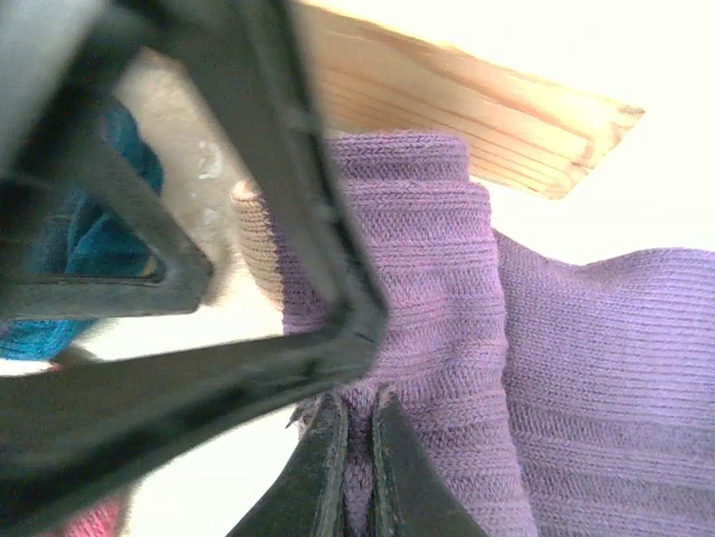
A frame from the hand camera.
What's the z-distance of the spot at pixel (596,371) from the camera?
4.4 inches
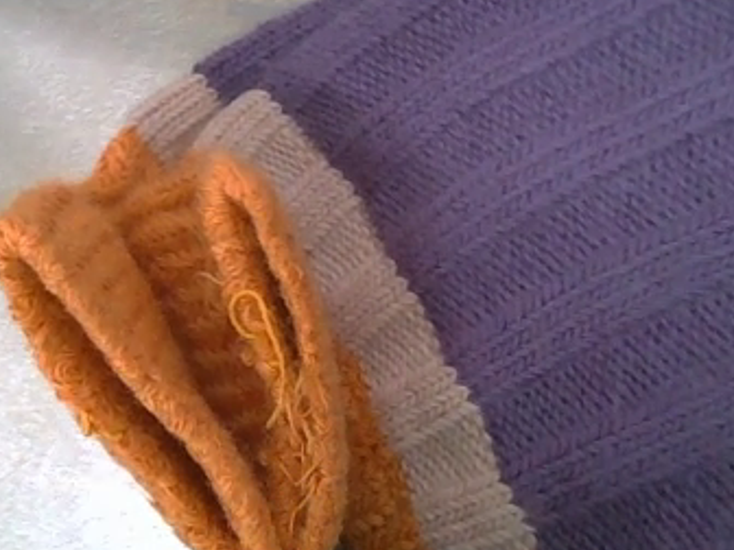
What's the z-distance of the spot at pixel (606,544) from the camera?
3.8 inches
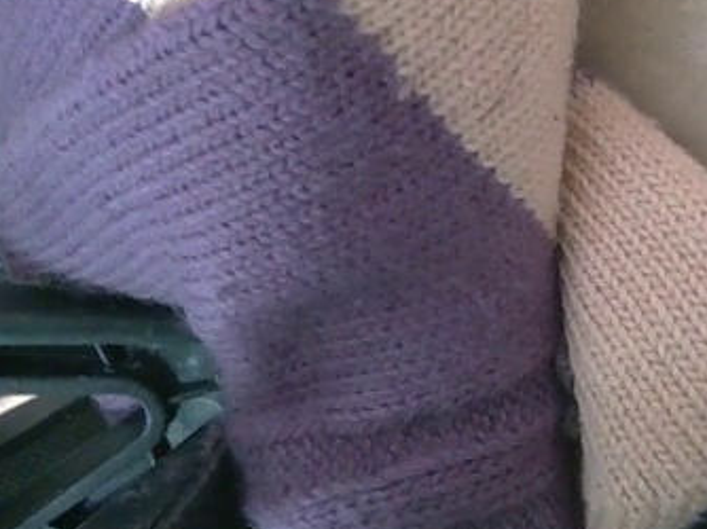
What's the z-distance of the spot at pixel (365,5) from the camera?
2.3 inches
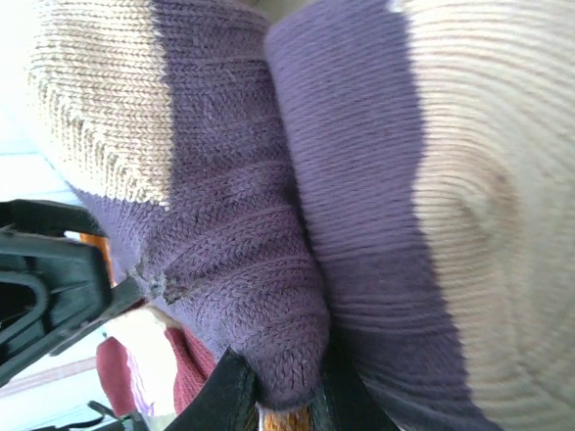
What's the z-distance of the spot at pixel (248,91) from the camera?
3.3 inches
